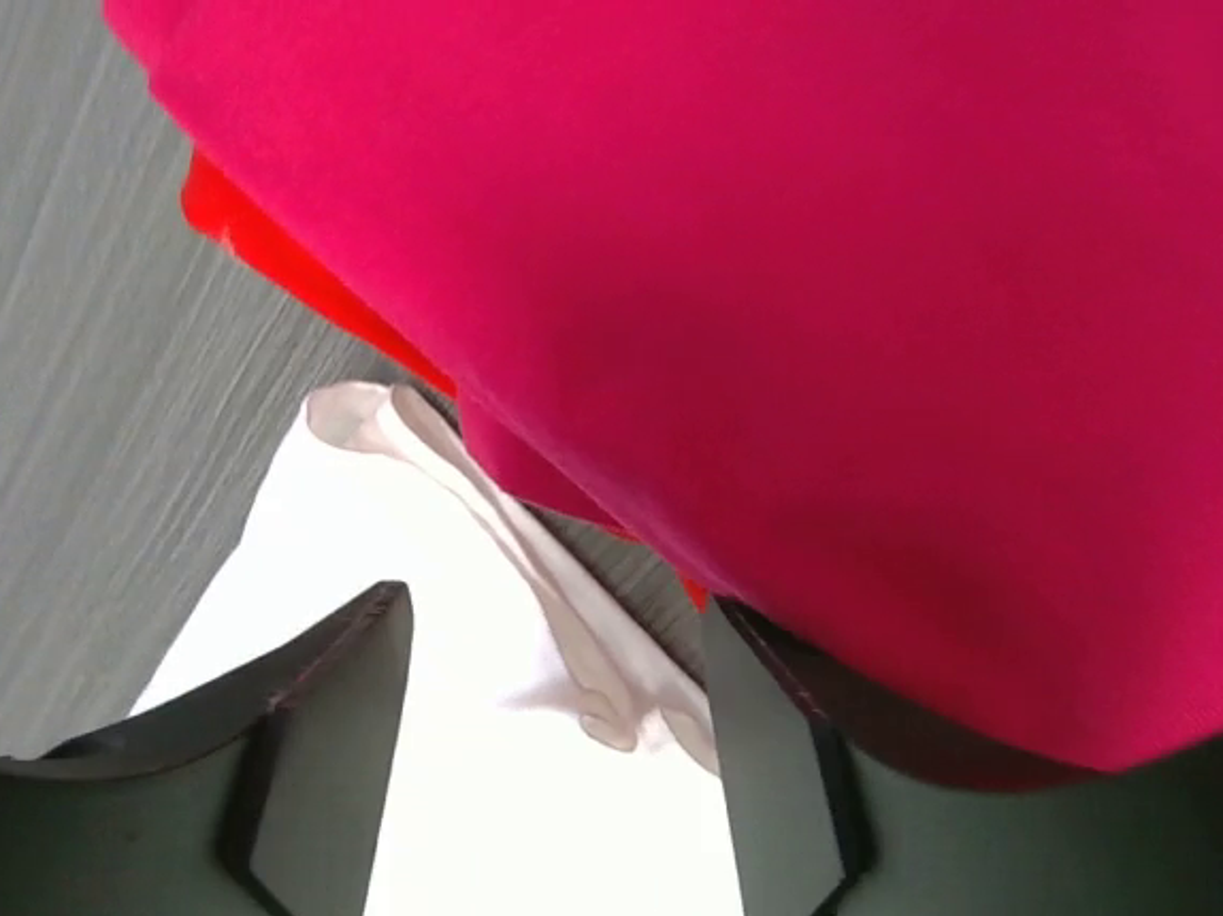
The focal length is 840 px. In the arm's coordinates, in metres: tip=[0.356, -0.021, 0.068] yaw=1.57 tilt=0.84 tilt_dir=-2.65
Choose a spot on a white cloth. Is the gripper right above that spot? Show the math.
White cloth: pixel (552, 882)
Where the gripper would land: (658, 559)
Gap right in the image: about -0.029 m
Gap up in the image: about -0.092 m
Image right, in the arm's axes = (cos(yaw), sin(yaw)) = (cos(1.57), sin(1.57)) = (0.001, 1.000)
Image up, in the arm's axes = (-sin(yaw), cos(yaw)) = (-1.000, 0.001)
Move = gap right * image right + gap up * image up = -0.029 * (0.001, 1.000) + (-0.092) * (-1.000, 0.001) = (0.092, -0.029) m
New position = tip + move = (0.356, -0.021) + (0.092, -0.029) = (0.448, -0.050) m
Length of the move = sqrt(0.092^2 + (-0.029)^2) = 0.096 m
Lined up (within 0.02 m)? 0.096 >= 0.02, so no
